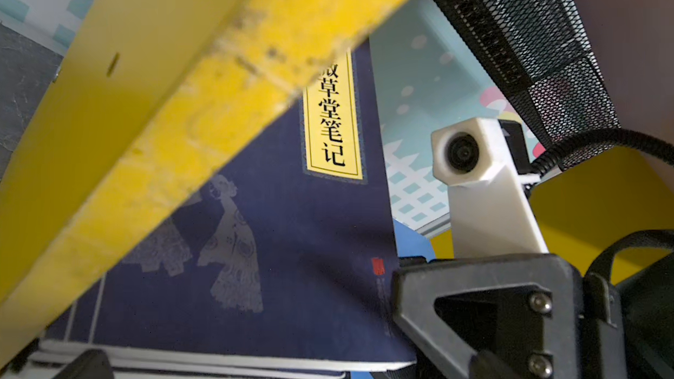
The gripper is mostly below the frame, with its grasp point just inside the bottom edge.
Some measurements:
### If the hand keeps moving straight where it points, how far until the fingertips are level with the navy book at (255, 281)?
Still 3.8 centimeters.

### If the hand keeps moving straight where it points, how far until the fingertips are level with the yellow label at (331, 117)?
Still 12.5 centimeters.

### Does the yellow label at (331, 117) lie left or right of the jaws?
It's right for the yellow label at (331, 117).

